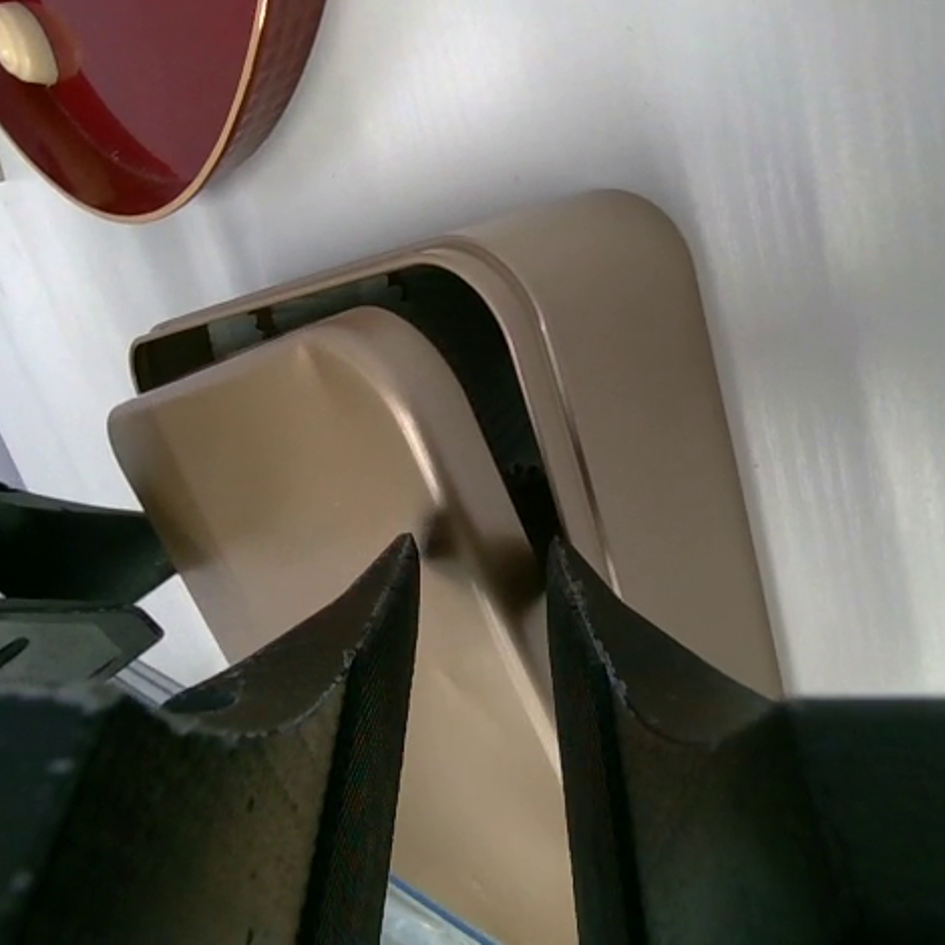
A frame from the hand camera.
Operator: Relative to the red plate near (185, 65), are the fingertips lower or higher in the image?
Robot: lower
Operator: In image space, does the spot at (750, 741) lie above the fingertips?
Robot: no
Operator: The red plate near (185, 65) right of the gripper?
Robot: no
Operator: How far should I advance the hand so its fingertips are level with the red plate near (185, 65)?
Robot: roughly 19.6 cm
